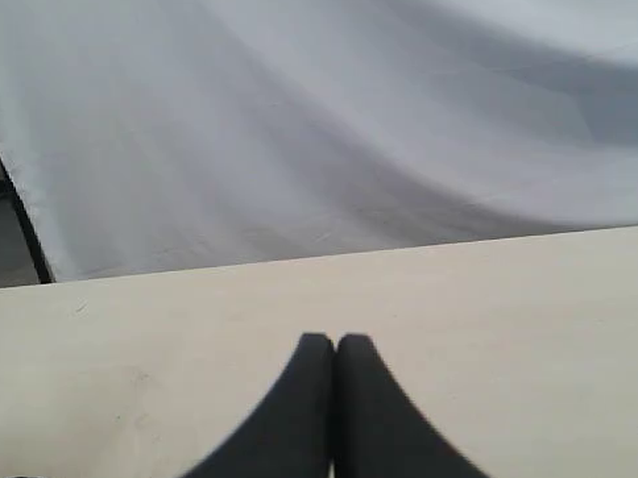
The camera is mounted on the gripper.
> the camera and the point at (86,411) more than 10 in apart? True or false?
True.
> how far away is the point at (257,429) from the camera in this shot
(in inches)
Approximately 3.2 in.
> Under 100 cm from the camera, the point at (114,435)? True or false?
True.
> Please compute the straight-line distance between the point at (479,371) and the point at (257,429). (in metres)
Approximately 0.431 m.
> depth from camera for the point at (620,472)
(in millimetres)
Approximately 384 mm.
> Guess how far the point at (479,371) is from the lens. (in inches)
Approximately 19.2 in.
